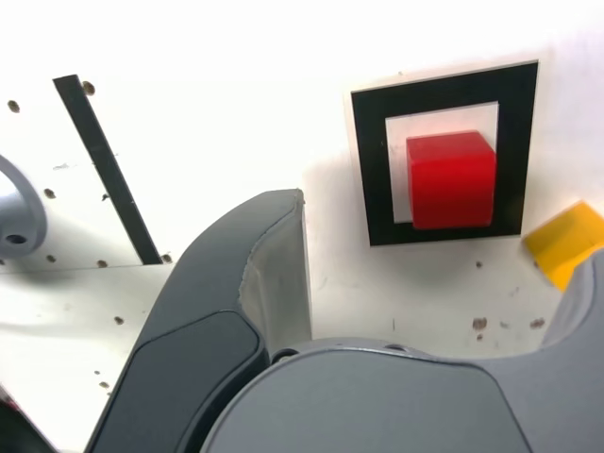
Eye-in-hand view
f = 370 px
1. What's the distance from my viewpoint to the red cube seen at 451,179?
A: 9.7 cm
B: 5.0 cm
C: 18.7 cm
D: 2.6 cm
C: 18.7 cm
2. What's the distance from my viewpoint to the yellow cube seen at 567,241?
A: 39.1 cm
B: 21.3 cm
B: 21.3 cm
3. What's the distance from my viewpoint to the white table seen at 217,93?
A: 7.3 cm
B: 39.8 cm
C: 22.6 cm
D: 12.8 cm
C: 22.6 cm
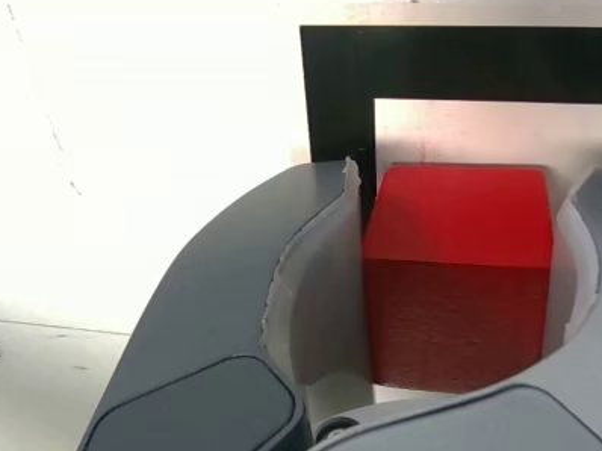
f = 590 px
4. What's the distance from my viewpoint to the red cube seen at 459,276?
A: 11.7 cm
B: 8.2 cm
A: 11.7 cm
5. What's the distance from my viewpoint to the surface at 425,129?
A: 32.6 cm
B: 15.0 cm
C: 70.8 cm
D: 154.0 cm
B: 15.0 cm
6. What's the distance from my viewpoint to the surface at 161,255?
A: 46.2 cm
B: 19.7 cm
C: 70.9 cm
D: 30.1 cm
B: 19.7 cm
